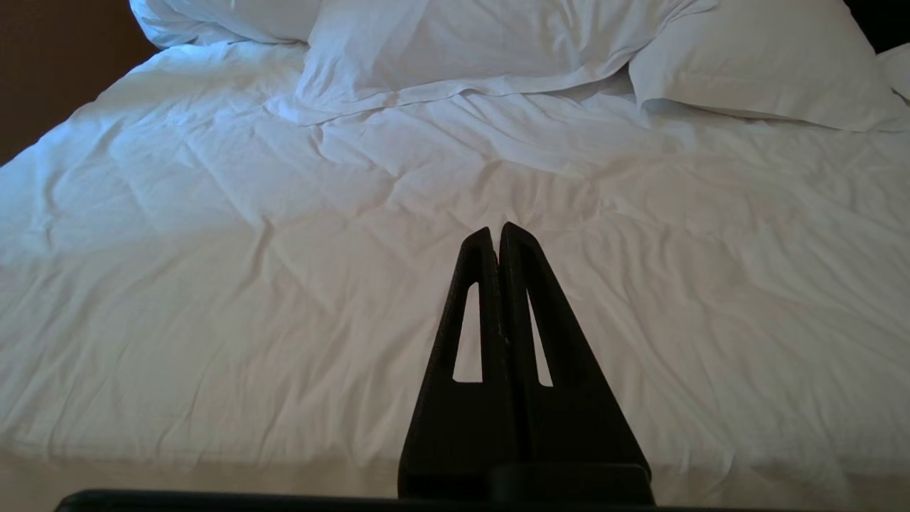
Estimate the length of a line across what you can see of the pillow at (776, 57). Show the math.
Actual size ≈ 38.2 cm
Edge pixels: (651, 43), (880, 69)
Size in the image = √((880 − 651)² + (69 − 43)²) = 230 px
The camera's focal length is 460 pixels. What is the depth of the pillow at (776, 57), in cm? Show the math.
Distance from the camera = focal length × actual size / size in the image = 460 × 38.2 / 230 = 76.4 cm
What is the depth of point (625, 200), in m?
0.64
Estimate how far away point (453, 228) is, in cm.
60.0
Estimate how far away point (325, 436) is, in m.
0.42
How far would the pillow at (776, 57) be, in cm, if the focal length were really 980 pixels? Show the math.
Distance from the camera = focal length × actual size / size in the image = 980 × 38.2 / 230 = 162.8 cm
